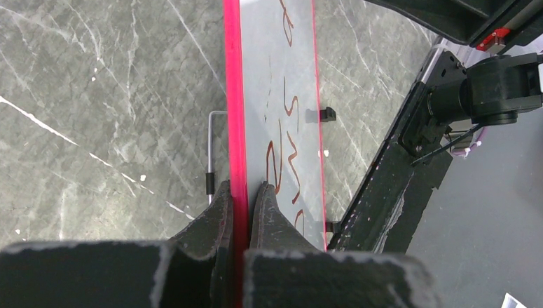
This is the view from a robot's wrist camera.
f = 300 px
1. Roughly how far is the small black clip at (327, 114) from the whiteboard at (276, 62) in the actual scene?
23.6 cm
2. How far away from the viewer does the point at (360, 229) sit?
44.4 cm
3. The whiteboard at (276, 62) is how far from the camera?
18.7 cm
4. How far off is the small black clip at (327, 114) from whoever took this picture?
41.2 cm
5. camera to the point at (198, 223) distance pls
9.2 cm
6. What's the length of the vector from the point at (39, 27) to the point at (33, 63)?
4.0 cm
